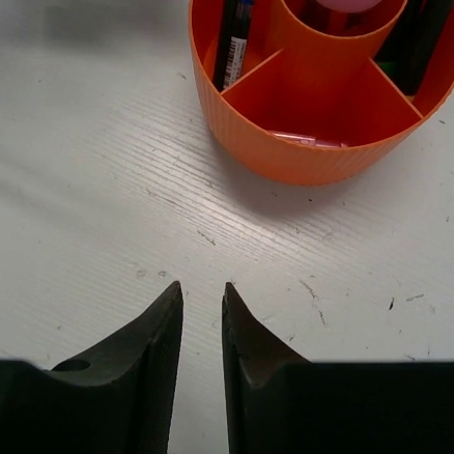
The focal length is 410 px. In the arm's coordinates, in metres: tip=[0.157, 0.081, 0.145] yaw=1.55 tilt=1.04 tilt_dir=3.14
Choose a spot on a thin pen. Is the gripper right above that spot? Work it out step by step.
Thin pen: at (232, 36)
Going straight down, the gripper lands at: (214, 297)
Offset right in the picture ≈ 0.012 m
Offset up in the picture ≈ 0.149 m
Picture right, in the arm's axes = (cos(yaw), sin(yaw)) = (cos(1.55), sin(1.55)) = (0.021, 1.000)
Picture up, in the arm's axes = (-sin(yaw), cos(yaw)) = (-1.000, 0.021)
Move = offset right * picture right + offset up * picture up = 0.012 * (0.021, 1.000) + 0.149 * (-1.000, 0.021) = (-0.149, 0.015) m
Target = tip + move = (0.157, 0.081) + (-0.149, 0.015) = (0.008, 0.096) m
Length of the move = sqrt((-0.149)^2 + 0.015^2) = 0.150 m
Lined up (within 0.02 m)? 0.150 >= 0.02, so no
